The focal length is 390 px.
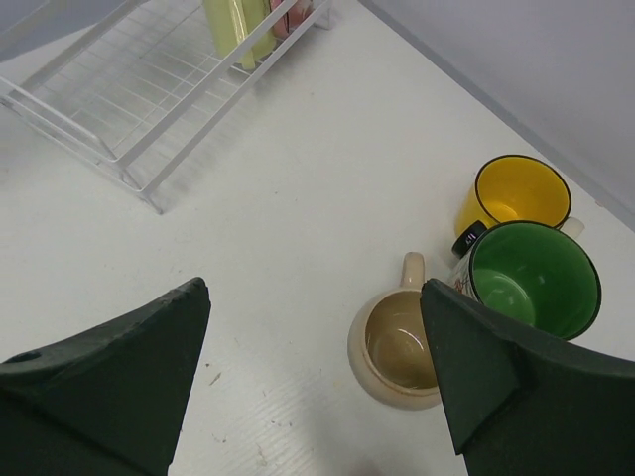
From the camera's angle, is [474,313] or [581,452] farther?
[474,313]

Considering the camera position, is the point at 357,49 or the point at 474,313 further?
the point at 357,49

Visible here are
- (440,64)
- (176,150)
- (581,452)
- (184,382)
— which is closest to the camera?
(581,452)

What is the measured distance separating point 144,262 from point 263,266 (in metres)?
0.138

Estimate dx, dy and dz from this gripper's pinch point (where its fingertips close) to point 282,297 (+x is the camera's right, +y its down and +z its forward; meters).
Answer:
(-0.038, 0.043, 0.267)

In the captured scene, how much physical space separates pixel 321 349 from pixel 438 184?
0.241 m

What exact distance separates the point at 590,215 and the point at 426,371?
0.277 meters

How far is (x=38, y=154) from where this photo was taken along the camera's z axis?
0.516m

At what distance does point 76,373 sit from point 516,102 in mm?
585

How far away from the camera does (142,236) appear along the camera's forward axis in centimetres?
45.5

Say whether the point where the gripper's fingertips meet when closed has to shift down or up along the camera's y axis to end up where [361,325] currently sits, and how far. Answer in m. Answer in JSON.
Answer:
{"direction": "down", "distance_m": 0.053}

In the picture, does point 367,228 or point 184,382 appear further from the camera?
point 367,228

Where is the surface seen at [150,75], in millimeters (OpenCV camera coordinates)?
(-252, -247, 572)

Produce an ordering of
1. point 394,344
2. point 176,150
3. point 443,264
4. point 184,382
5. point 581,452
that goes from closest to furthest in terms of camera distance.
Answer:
point 581,452, point 184,382, point 394,344, point 443,264, point 176,150

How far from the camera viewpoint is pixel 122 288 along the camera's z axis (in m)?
0.427

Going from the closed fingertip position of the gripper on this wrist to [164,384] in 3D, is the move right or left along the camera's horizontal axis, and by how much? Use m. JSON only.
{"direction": "left", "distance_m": 0.041}

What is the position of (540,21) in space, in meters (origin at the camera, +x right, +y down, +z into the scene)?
(0.251, -0.250, 0.434)

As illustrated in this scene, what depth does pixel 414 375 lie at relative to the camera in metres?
0.363

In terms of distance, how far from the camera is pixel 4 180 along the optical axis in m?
0.498

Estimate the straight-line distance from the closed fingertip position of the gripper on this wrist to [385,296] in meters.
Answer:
0.188

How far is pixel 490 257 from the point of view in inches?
14.85

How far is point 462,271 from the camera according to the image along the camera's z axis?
12.77 inches

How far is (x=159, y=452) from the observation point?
0.337 ft

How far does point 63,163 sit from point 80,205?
8.0cm

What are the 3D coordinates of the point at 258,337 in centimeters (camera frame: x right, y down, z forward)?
(-6.2, 10.0, 39.8)

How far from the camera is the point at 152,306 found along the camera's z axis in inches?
4.36

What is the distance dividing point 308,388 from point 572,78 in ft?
1.478
